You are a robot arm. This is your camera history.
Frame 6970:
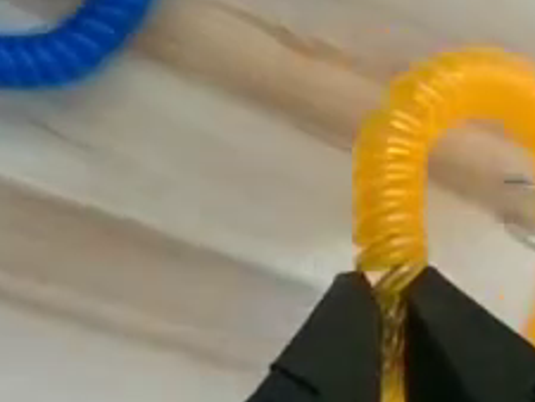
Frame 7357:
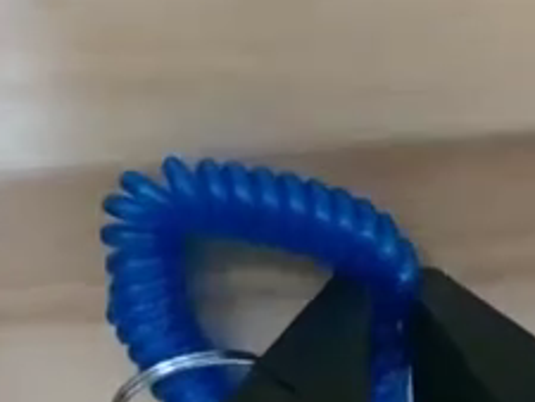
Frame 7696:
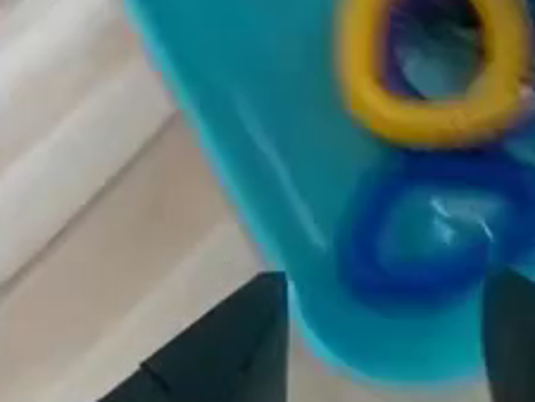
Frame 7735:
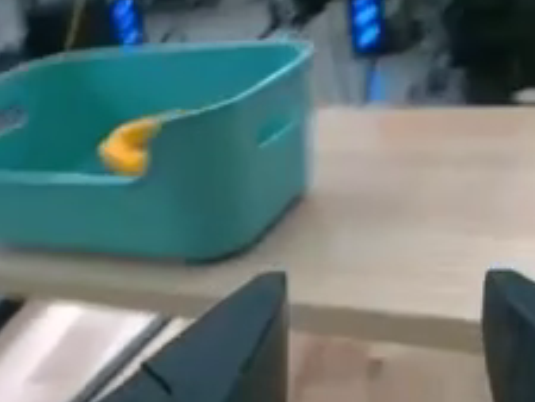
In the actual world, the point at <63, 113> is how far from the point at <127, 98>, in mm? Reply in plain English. Somewhere around 32 millimeters.
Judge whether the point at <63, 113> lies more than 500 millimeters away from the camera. no
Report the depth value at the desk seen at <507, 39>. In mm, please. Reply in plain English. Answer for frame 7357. I'd estimate 92 millimeters.
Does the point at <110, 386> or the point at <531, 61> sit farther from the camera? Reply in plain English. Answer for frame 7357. The more distant is the point at <110, 386>.
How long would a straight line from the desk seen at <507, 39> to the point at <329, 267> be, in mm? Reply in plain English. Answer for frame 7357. Around 40 millimeters, point to point.
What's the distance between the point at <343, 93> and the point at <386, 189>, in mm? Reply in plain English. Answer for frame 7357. approx 14 millimeters
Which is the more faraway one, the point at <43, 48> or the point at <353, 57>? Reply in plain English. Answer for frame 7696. I'd go with the point at <43, 48>.
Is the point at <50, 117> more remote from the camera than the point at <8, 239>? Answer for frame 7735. yes
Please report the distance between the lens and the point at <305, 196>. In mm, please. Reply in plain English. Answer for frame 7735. Roughly 329 millimeters from the viewpoint.
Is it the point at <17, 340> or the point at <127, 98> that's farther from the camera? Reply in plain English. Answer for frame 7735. Farther: the point at <17, 340>
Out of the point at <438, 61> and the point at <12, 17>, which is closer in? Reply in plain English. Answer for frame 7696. Going with the point at <438, 61>.
